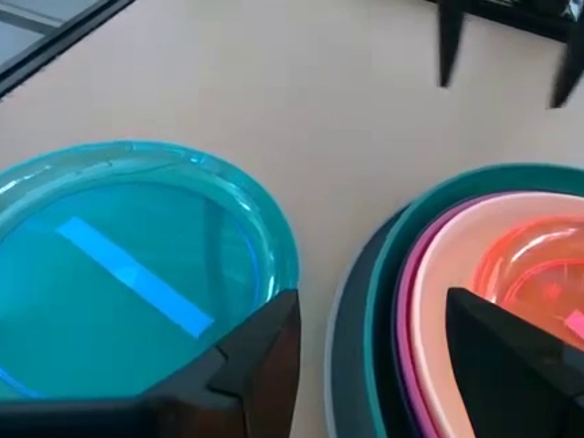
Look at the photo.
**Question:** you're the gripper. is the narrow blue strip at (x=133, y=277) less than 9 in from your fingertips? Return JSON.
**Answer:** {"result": true}

